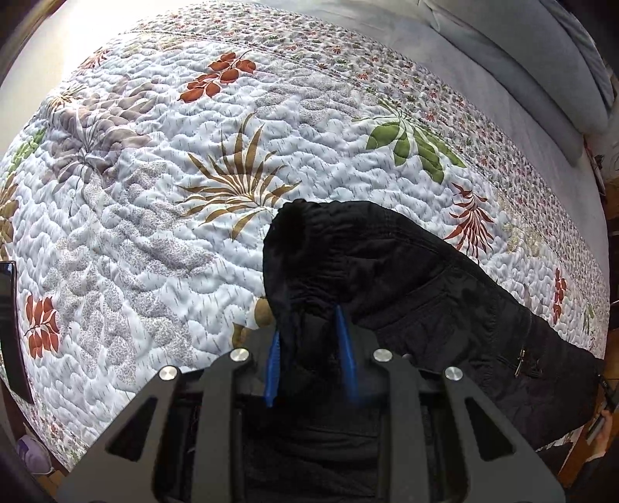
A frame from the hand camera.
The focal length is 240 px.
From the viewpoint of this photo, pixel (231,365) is 6.7 cm away.
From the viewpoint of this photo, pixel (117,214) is 13.7 cm away.
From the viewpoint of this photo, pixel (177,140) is 16.0 cm away.
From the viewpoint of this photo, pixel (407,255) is 14.3 cm away.
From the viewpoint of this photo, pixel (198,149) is 16.2 cm away.
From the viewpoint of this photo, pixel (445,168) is 21.3 cm away.
